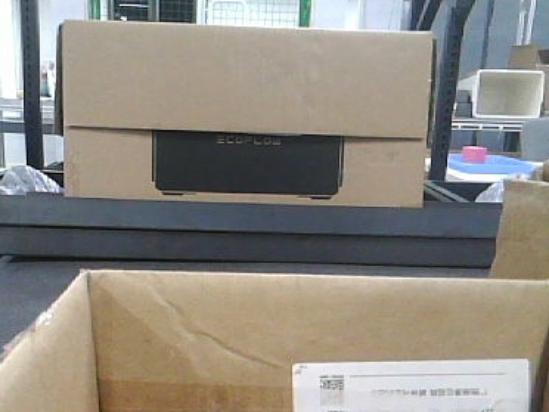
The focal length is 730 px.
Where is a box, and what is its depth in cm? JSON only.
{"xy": [247, 114], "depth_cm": 95.0}
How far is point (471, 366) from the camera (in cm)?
31.4
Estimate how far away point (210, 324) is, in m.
0.317
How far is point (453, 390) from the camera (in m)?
0.313
